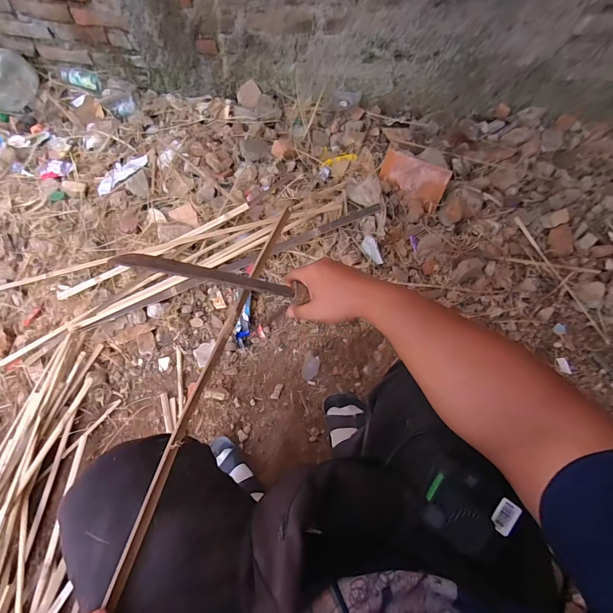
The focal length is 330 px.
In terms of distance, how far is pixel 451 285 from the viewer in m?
0.910

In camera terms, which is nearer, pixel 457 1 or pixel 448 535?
pixel 448 535

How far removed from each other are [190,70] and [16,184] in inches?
27.26

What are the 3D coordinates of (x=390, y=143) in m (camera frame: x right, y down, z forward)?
(0.290, -0.561, 1.126)

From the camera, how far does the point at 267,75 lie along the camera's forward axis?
1146mm

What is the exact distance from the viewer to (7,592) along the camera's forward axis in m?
0.641

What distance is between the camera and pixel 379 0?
3.131 feet

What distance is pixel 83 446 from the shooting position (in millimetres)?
752

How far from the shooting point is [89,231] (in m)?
0.974

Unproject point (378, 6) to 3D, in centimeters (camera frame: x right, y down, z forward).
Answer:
(21.3, -88.5, 96.6)

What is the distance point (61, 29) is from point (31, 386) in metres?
1.204

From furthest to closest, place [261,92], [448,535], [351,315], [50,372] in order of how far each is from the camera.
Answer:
[261,92] > [50,372] > [351,315] > [448,535]

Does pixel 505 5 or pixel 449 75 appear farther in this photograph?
pixel 449 75

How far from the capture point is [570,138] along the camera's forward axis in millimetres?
1155

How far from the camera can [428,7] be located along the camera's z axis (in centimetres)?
95.7

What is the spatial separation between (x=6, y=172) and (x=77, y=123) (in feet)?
0.939

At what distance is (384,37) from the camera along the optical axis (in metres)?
1.026

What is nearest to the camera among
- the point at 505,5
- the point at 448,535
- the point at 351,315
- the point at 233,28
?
the point at 448,535

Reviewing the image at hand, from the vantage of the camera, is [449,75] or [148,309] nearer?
[148,309]

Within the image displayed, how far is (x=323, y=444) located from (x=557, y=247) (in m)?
0.865

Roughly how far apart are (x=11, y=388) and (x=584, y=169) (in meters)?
1.829

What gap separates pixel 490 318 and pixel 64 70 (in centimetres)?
169.3

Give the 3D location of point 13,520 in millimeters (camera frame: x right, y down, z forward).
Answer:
(-612, 447, 684)
